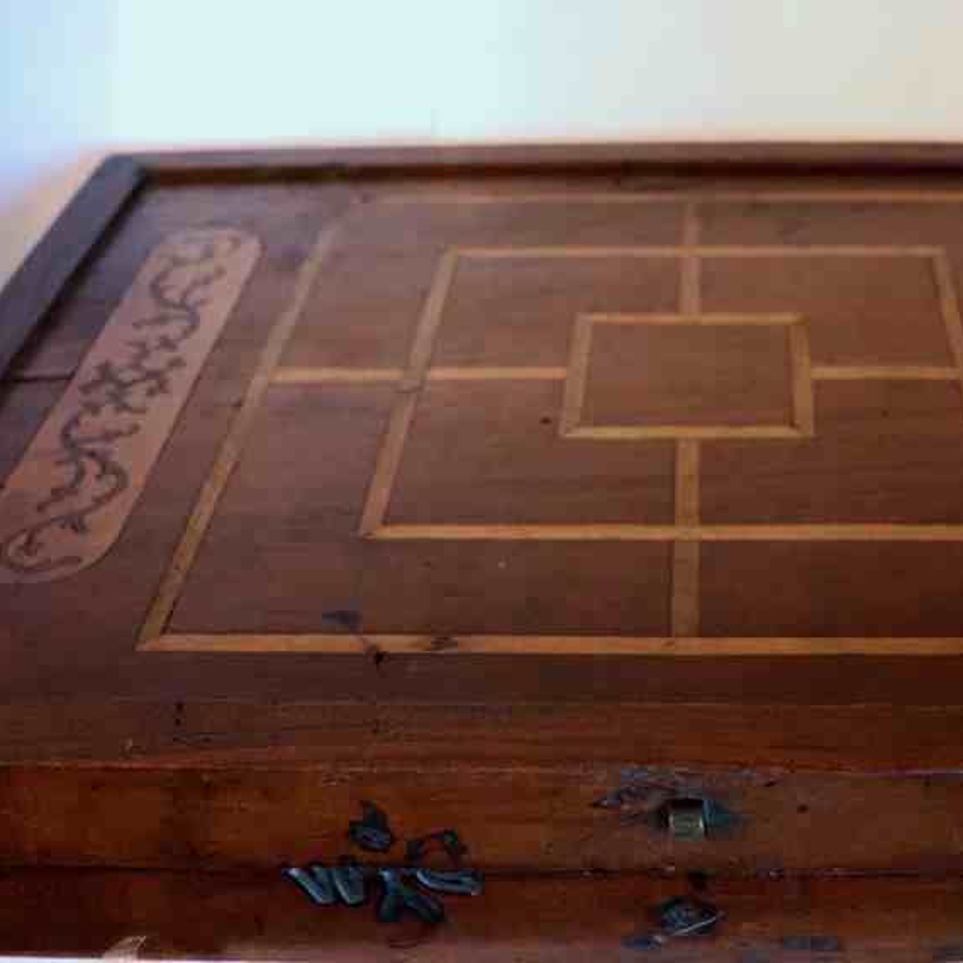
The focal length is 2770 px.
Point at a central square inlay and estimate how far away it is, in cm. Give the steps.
Location: (689, 377)
Opposite edges: (568, 377), (809, 377)
Apparent span = 809 - 568 = 241 px
Actual span ≈ 7.1 cm
Depth = focal length · actual span / apparent span = 2770 · 7.1 / 241 = 81.6 cm
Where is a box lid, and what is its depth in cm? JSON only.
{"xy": [690, 546], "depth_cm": 73.5}
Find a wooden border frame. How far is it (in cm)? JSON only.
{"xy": [631, 729], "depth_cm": 66.8}
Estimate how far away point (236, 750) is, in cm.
66.5
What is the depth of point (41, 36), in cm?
94.0
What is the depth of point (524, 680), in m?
0.686
